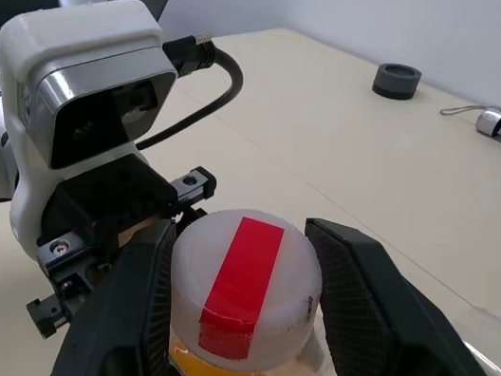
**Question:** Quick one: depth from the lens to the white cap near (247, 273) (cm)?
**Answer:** 8.7 cm.

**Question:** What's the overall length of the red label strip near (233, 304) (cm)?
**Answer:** 3.4 cm.

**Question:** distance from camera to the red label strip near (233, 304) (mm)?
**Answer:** 81 mm.

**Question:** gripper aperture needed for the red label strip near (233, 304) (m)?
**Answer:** 0.011 m.

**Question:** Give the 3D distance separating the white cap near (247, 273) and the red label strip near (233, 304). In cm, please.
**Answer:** 0.9 cm.

